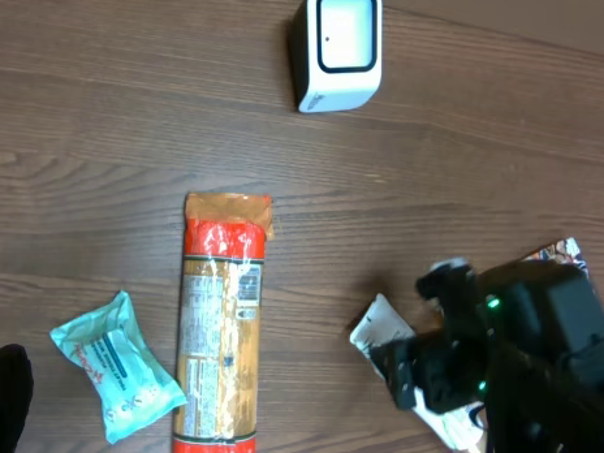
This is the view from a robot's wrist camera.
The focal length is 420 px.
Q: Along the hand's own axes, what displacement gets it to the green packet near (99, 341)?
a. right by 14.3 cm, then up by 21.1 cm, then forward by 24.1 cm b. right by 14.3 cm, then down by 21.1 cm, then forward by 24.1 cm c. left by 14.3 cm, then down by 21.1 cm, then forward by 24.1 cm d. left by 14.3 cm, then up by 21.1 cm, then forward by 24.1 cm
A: c. left by 14.3 cm, then down by 21.1 cm, then forward by 24.1 cm
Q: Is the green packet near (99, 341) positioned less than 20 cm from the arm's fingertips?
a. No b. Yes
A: a. No
